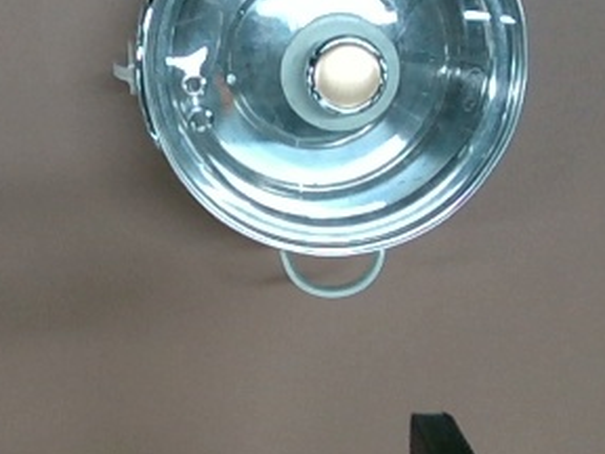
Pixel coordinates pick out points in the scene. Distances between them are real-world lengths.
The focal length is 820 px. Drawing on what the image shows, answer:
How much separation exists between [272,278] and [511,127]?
0.240 m

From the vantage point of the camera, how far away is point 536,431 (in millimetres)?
730

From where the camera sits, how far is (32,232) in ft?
2.108

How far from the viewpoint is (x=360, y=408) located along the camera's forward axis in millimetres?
709

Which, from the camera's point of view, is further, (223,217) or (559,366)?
(559,366)

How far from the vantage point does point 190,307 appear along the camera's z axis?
67.2 centimetres

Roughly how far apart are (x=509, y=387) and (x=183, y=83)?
389 mm

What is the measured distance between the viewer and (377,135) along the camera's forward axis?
1.927 ft

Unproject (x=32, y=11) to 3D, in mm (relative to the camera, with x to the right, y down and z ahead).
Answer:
(-209, -166, 599)

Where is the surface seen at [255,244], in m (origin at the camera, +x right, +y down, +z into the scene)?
(-0.039, 0.014, 0.664)

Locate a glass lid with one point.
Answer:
(335,76)

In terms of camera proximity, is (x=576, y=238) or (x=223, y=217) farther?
(x=576, y=238)

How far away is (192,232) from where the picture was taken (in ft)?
2.153

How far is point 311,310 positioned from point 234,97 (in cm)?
20.0

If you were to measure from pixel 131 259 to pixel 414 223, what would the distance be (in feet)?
0.795

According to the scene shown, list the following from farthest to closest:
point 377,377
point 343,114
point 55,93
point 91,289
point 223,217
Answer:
point 377,377 → point 91,289 → point 55,93 → point 223,217 → point 343,114

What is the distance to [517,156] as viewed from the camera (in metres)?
0.668

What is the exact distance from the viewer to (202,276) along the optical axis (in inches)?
26.23
